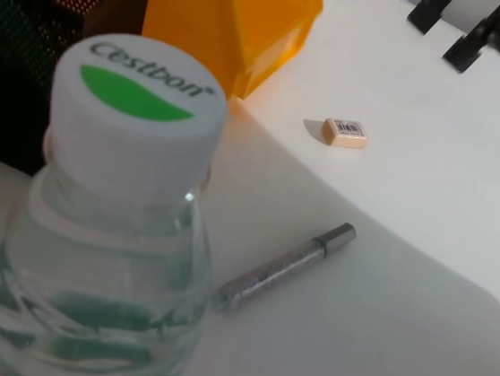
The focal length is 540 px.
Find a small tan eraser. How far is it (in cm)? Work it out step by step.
Location: (341, 134)
Endpoints: (322, 131), (367, 137)
Size in the image = √((367 − 322)² + (137 − 131)²) = 45 px
Actual size ≈ 3.5 cm
Depth = focal length × actual size ÷ size in the image = 540 × 3.5 ÷ 45 = 42.0 cm
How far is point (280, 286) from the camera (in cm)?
31.5
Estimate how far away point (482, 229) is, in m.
0.424
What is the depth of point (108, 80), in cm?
9.6
